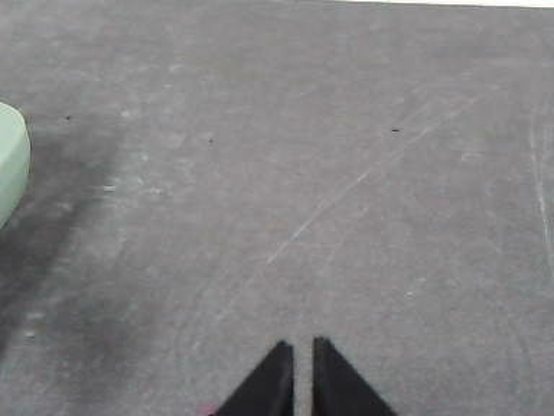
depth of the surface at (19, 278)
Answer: Depth: 31.1 cm.
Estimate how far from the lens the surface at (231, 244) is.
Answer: Estimated at 33.4 cm.
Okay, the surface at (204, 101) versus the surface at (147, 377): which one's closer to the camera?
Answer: the surface at (147, 377)
